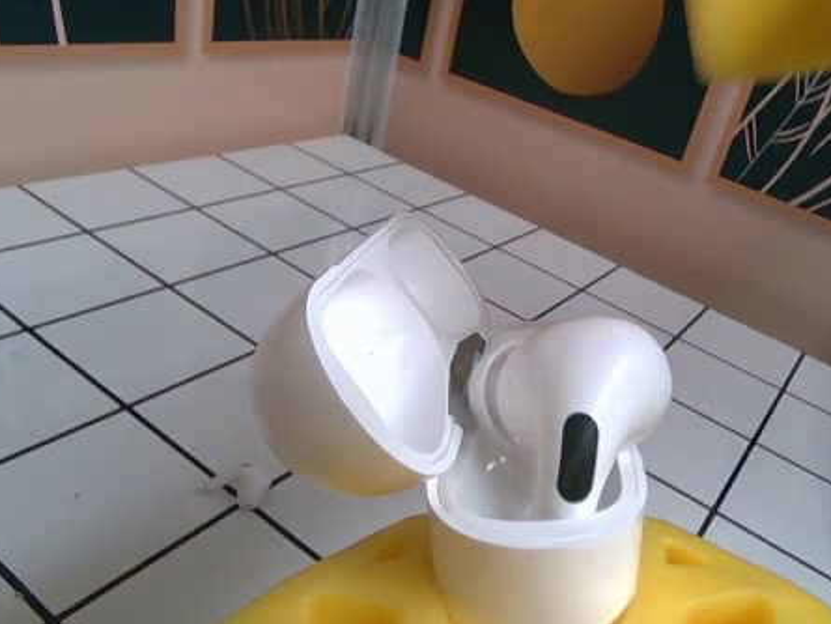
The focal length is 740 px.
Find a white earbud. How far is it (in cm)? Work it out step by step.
Location: (576, 389)
Endpoints: (558, 323), (592, 512)
Size in the image = sqrt((592 - 558)**2 + (512 - 323)**2) = 192 px
Actual size ~ 2.2 cm
Depth = focal length * actual size / size in the image = 740 * 2.2 / 192 = 8.5 cm
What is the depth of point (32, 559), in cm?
32.5
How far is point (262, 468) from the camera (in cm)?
40.2
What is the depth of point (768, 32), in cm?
8.4
